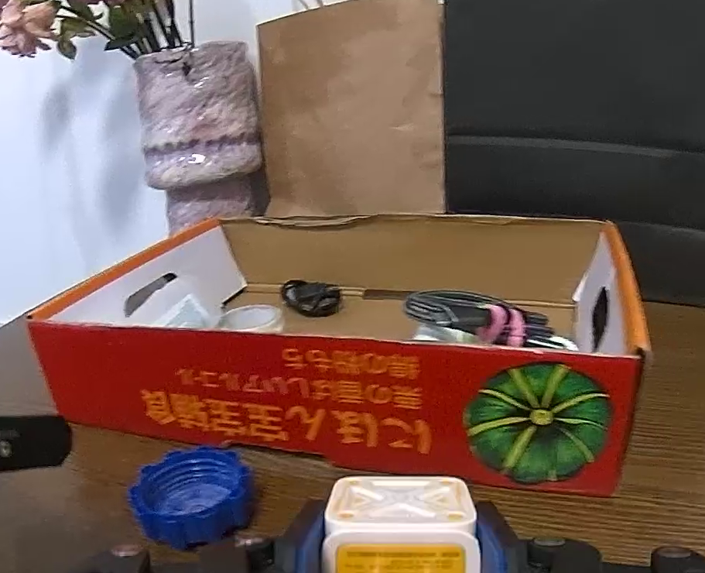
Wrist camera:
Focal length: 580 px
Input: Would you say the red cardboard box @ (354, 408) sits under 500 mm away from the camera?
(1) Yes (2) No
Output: 1
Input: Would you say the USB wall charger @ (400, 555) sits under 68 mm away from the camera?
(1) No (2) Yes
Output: 1
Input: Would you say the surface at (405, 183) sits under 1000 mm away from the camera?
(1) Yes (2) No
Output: 1
